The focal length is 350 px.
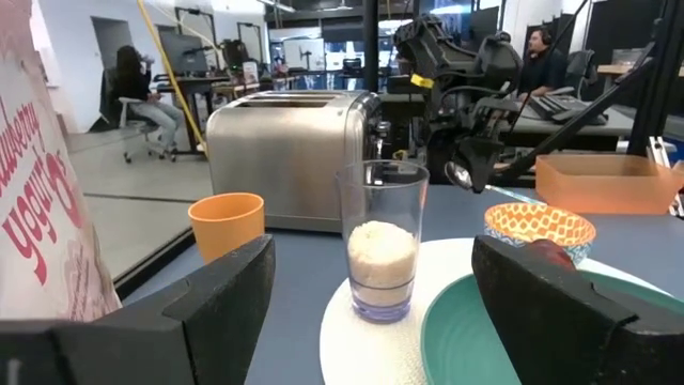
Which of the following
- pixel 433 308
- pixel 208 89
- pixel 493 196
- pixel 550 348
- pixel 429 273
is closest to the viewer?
pixel 550 348

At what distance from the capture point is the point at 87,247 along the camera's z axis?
0.679ft

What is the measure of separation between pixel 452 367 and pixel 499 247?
22.5 cm

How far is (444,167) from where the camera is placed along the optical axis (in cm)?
73.0

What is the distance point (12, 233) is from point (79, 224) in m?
0.104

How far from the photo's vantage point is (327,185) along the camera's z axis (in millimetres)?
503

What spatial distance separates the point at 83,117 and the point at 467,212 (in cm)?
526.1

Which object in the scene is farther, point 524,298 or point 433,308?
point 433,308

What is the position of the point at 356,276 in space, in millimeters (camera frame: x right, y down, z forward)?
(11, 77, 338)

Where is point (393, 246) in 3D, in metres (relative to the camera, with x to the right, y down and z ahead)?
(0.044, 0.045, 0.312)

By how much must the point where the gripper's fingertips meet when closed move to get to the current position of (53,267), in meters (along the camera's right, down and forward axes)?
(-0.131, 0.010, 0.033)

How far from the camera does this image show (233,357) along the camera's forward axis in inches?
3.10

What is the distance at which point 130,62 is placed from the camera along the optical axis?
12.990 feet

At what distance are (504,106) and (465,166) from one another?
10.7 cm

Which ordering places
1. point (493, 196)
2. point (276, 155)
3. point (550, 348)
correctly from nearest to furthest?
point (550, 348)
point (276, 155)
point (493, 196)

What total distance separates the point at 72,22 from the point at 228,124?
16.922ft

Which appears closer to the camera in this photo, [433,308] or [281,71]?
[433,308]

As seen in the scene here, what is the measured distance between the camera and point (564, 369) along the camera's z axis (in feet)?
0.236

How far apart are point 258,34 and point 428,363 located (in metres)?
4.671

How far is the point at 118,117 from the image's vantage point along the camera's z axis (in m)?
4.134

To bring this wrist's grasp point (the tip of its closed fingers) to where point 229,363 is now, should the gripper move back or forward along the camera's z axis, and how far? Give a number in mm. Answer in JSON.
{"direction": "back", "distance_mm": 33}

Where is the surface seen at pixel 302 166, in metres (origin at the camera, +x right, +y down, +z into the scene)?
(-0.060, -0.044, 0.501)

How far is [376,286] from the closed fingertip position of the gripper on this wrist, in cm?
23.0

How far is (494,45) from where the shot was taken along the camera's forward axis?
0.522 metres

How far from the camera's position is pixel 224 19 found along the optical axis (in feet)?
13.495

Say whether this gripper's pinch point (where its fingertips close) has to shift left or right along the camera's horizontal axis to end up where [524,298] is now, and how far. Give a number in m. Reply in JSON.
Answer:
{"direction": "right", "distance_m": 0.034}

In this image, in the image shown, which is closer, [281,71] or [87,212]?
[87,212]
